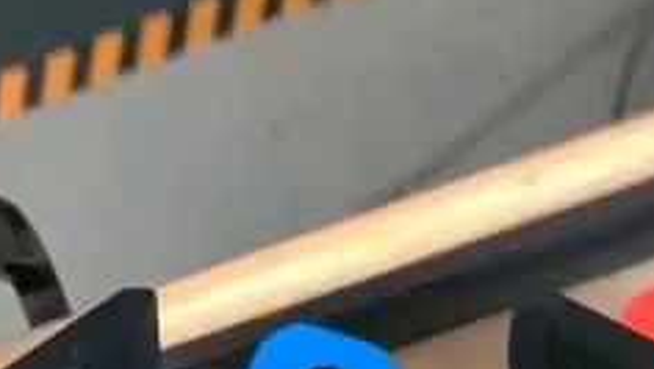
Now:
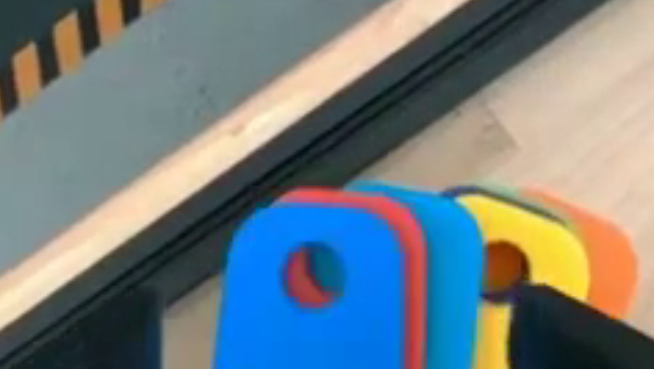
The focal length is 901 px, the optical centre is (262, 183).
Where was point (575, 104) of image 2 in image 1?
out of view
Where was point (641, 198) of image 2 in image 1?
out of view
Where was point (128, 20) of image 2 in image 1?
[218, 38]
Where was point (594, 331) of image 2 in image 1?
on the gripper
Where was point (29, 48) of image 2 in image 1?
[115, 34]
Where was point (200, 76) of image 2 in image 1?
[272, 110]
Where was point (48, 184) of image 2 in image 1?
[95, 172]
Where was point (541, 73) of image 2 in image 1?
out of view
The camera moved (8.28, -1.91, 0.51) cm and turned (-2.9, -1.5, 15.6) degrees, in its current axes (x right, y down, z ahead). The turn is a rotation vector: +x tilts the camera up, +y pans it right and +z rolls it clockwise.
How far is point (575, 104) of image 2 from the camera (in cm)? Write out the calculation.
In image 1: out of view, so can't triangulate
Estimated depth ≈ 23.0 cm
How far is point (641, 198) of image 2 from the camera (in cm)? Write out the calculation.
In image 1: out of view, so can't triangulate
Estimated depth ≈ 22.8 cm
